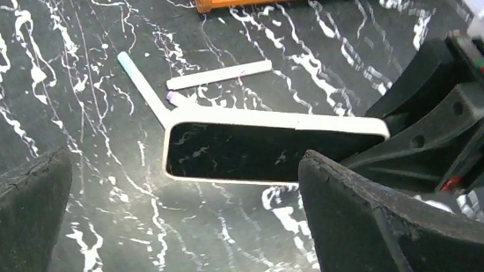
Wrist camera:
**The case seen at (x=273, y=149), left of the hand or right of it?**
Right.

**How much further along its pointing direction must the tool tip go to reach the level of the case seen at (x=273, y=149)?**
Roughly 6.2 cm.

